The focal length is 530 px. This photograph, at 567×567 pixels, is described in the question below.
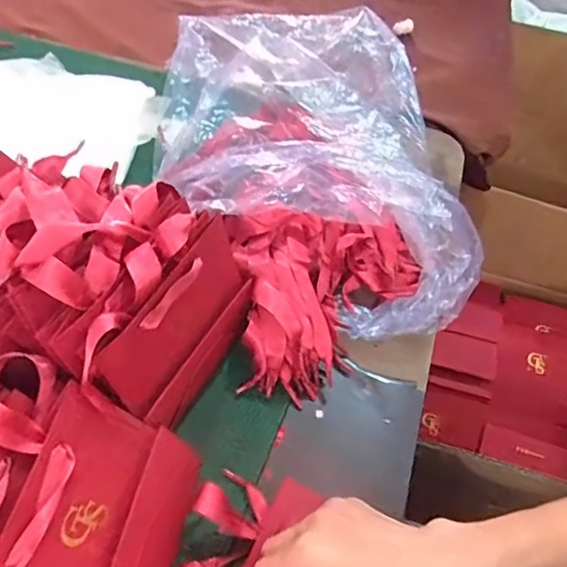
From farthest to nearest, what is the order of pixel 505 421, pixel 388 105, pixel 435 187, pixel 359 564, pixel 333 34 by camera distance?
pixel 505 421, pixel 333 34, pixel 388 105, pixel 435 187, pixel 359 564

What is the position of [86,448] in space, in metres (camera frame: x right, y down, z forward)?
(-0.122, 0.102, 0.339)

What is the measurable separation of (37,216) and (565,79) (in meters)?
1.04

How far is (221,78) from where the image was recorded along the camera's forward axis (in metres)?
0.63

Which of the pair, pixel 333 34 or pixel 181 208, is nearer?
pixel 181 208

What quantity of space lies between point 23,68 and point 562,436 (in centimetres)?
88.1

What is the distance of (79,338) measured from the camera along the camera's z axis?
339 mm

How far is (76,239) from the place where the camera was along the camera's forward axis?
35.7 centimetres

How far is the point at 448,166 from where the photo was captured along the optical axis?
2.046ft

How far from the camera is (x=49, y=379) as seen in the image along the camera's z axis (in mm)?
340

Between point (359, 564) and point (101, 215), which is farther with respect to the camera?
point (101, 215)

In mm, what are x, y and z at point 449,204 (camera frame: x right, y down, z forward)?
(148, -71, 468)

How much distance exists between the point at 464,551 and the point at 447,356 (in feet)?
1.58

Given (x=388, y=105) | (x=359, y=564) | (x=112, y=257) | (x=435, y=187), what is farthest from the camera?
(x=388, y=105)

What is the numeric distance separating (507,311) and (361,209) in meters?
0.46

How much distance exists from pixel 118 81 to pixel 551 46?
785mm

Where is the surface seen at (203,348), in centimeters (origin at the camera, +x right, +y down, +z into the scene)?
(-6.5, 5.3, 44.1)

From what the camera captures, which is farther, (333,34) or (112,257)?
(333,34)

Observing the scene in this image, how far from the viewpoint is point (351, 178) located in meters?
0.50

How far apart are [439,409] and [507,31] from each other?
0.70 metres

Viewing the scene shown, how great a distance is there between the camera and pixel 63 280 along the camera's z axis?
1.083 ft

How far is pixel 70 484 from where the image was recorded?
329 millimetres

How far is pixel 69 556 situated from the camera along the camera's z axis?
0.33 meters
